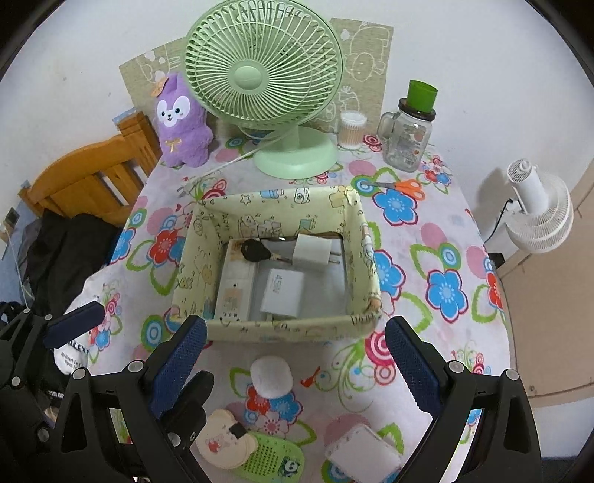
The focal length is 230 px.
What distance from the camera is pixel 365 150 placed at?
0.45 m

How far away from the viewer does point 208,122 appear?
1.505ft

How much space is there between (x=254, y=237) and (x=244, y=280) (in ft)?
0.22

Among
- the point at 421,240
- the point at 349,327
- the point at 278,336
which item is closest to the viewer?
the point at 349,327

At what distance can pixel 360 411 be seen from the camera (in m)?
0.22

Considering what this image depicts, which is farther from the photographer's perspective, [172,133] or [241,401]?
[172,133]

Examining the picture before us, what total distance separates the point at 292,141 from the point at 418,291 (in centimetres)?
34.4

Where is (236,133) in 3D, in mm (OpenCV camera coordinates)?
(-145, -297, 493)

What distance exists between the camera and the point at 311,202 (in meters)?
0.26

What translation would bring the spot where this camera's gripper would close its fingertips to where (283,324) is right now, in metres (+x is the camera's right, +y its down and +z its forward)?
(-0.011, 0.021, 0.053)

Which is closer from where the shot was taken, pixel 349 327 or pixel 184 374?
pixel 184 374

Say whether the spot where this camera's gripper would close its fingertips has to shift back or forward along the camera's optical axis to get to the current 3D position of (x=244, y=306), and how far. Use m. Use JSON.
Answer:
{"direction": "forward", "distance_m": 0.134}

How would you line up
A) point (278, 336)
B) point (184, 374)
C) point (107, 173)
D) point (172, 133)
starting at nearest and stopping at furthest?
point (184, 374)
point (278, 336)
point (172, 133)
point (107, 173)

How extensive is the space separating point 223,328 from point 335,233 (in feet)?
0.67

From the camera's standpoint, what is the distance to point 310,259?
28.6 cm

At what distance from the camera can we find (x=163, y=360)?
70 millimetres

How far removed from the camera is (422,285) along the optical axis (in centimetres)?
29.3

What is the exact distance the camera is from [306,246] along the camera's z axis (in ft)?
0.96

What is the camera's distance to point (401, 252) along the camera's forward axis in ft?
1.05

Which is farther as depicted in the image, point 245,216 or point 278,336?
point 245,216

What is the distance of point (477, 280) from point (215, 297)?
0.40 m

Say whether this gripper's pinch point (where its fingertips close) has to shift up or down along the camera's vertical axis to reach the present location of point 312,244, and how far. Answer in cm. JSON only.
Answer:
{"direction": "up", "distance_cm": 4.9}

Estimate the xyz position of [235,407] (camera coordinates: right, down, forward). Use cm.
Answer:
(-7.3, 18.7, 22.7)

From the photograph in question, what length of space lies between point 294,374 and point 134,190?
708mm

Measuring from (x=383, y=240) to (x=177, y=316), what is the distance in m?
0.30

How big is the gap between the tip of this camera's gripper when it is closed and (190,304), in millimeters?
142

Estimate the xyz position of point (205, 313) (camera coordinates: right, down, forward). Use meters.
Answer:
(-0.105, 0.068, 0.245)
